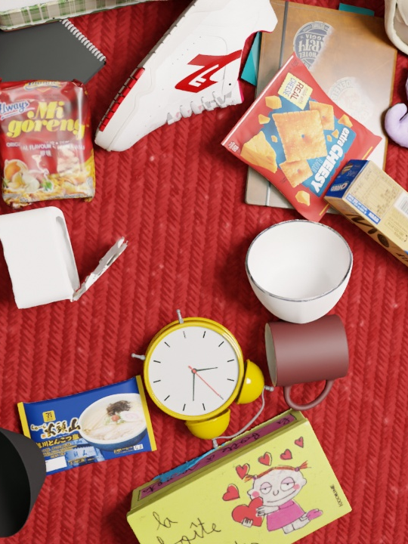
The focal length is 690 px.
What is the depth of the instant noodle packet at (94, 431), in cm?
77.2
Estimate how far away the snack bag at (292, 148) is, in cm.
77.5
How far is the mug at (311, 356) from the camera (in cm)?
79.1
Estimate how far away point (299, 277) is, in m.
0.736
